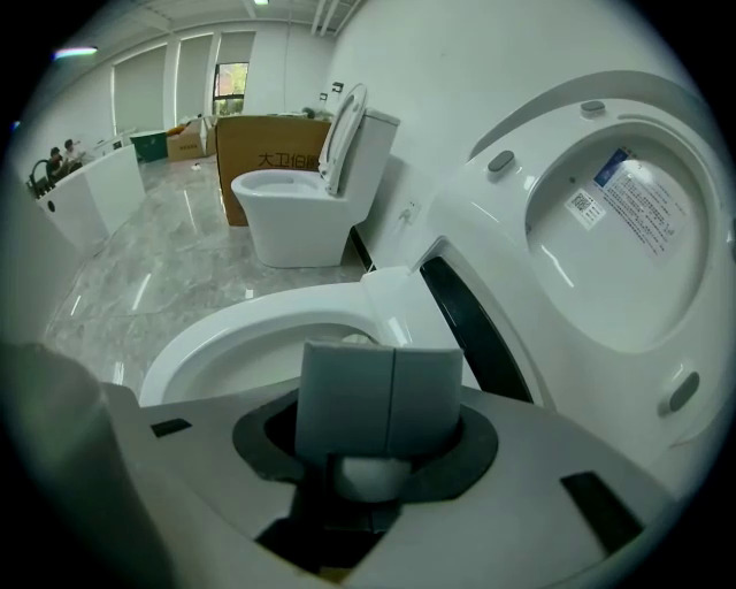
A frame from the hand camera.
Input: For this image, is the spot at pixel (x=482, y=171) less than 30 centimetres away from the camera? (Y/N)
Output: Y
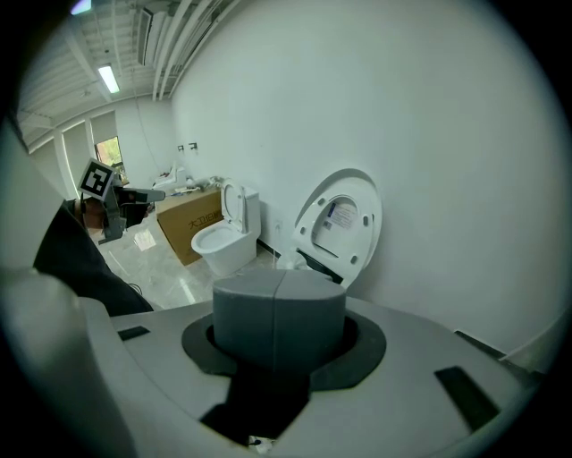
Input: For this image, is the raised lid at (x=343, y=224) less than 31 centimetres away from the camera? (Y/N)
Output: N
